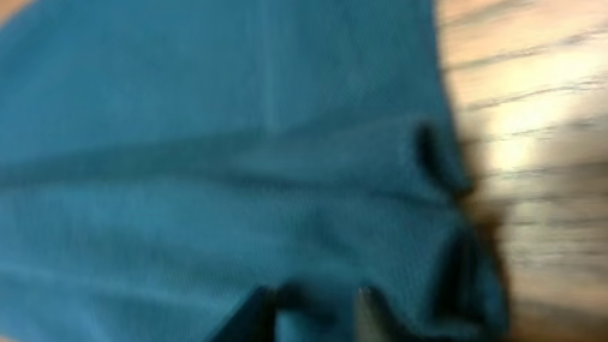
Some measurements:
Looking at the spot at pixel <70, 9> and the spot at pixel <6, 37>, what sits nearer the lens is the spot at pixel <70, 9>.
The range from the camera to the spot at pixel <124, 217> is 164 mm.
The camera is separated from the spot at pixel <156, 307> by 156 mm.
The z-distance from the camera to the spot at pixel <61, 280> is 198 mm.
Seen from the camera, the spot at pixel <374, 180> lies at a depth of 100 mm.
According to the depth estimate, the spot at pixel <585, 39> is 78 mm from the camera.
